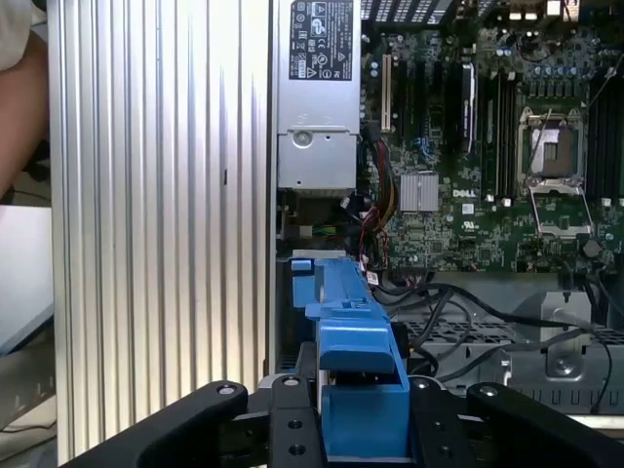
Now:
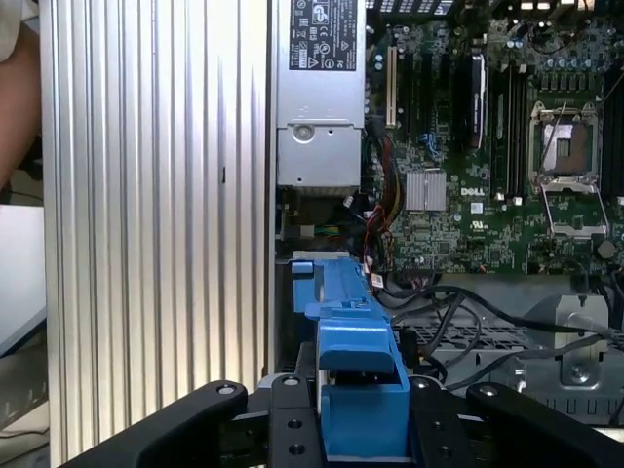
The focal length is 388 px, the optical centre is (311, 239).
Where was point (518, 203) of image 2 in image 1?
[507, 204]
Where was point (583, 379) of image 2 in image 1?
[567, 371]
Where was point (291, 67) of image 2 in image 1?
[290, 77]
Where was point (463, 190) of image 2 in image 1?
[455, 192]
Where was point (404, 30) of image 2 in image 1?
[398, 39]
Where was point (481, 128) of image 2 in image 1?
[471, 133]
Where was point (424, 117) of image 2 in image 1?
[418, 122]
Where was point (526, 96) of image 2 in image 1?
[515, 102]
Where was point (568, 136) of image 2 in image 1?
[555, 140]
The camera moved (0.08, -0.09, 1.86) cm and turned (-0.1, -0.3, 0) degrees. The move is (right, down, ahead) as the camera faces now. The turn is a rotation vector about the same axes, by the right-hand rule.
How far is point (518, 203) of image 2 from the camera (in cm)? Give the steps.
In image 1: (507, 204)
Lens distortion: small
Without the rotation = (507, 204) rotated by (0.1, 0.3, 0) degrees = (510, 203)
Parallax in x = 510 - 518 = -8 px, too small to triangulate
Depth by eye ~ 41.7 cm
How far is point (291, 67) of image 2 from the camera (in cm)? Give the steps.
In image 1: (290, 77)
Lens distortion: small
Without the rotation = (290, 77) rotated by (0.1, 0.3, 0) degrees = (292, 76)
Parallax in y = 76 - 67 = 9 px, too small to triangulate
Depth by eye ~ 28.6 cm
